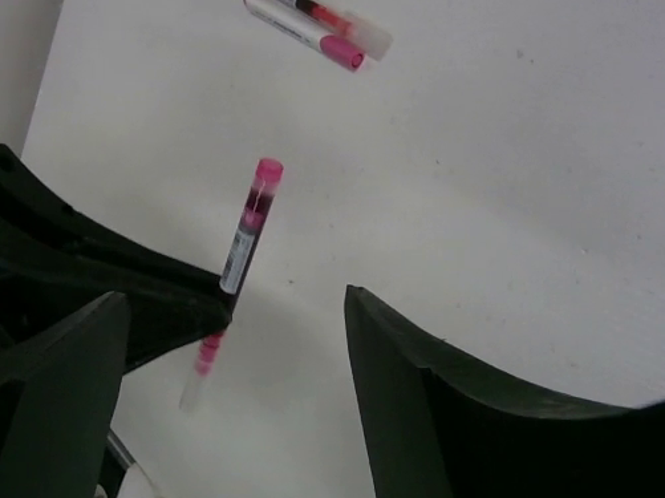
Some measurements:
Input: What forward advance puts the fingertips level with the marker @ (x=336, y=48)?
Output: About 8.8 inches.
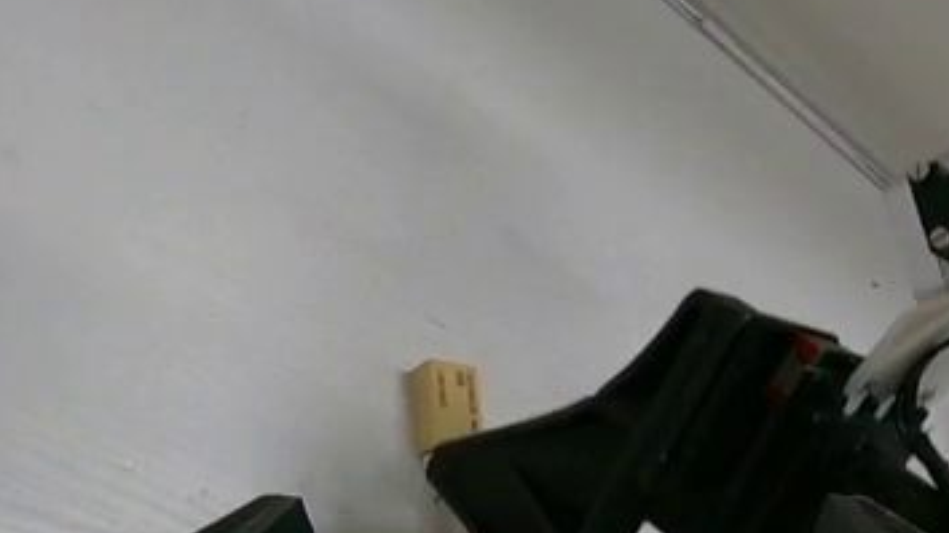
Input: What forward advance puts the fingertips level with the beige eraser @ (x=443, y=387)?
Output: About 6.2 inches.
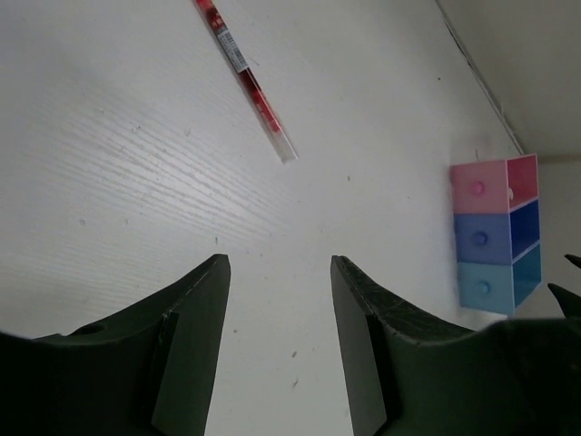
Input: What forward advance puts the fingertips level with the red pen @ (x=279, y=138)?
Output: About 6.5 inches.
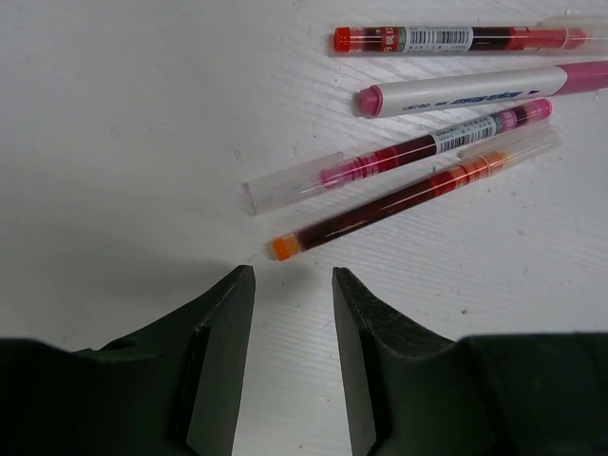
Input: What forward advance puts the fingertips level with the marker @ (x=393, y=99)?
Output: About 2.4 inches.
